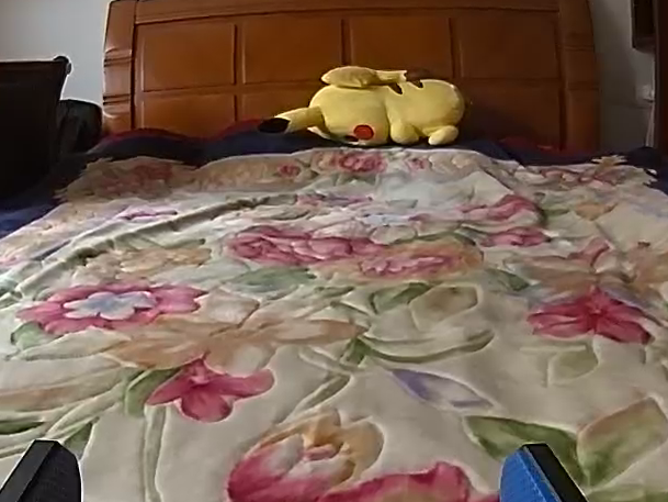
Is the headboard at pixel (x=194, y=63) neither left of the centre nor in the exact middle of the photo?
(A) yes
(B) no
B
If the headboard at pixel (x=194, y=63) is the target, which direction of camera turn would correct the aim, right or left?
(A) right
(B) left
B
